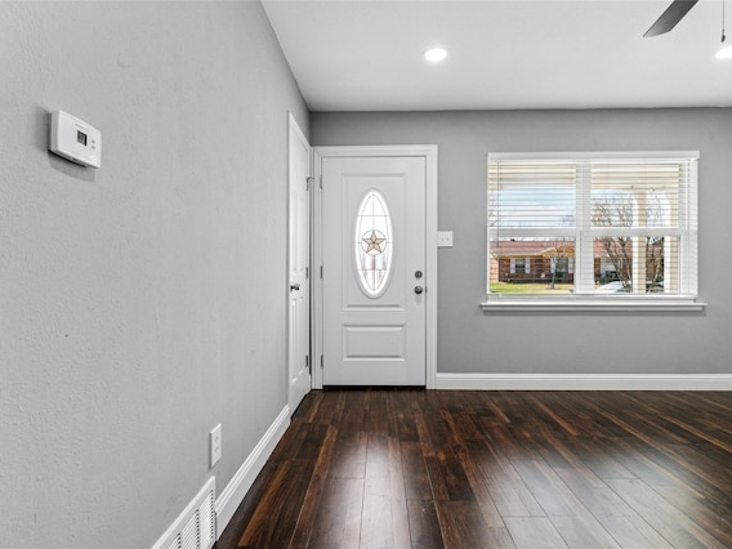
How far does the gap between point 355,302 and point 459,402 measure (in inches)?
47.5

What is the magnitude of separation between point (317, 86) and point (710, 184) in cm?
341

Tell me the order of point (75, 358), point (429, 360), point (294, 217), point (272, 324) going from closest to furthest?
point (75, 358)
point (272, 324)
point (294, 217)
point (429, 360)

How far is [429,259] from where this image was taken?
3907mm

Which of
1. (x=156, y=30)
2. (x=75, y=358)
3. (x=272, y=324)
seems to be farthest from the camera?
(x=272, y=324)

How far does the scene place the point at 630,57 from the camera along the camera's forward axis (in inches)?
116

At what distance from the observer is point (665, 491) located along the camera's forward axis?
204 cm

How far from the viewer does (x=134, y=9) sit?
1.17 m

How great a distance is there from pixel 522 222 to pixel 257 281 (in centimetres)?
259

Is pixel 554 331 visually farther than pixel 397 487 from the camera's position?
Yes

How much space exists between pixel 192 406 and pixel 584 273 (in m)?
3.51

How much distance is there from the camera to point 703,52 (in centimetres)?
288

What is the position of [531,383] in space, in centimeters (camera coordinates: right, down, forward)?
(143, 94, 388)

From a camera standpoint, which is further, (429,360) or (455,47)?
(429,360)

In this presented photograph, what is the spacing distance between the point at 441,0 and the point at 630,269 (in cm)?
286

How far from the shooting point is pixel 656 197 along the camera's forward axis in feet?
12.8

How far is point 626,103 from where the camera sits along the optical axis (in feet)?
12.3

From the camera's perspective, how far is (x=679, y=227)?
3.89 meters

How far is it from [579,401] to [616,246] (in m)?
1.41

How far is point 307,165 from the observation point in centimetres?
380

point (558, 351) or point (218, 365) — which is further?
point (558, 351)

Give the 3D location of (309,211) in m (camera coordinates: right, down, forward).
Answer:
(-0.48, -0.54, 3.90)

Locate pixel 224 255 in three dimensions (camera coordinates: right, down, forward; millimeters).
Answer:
(-572, -76, 1832)
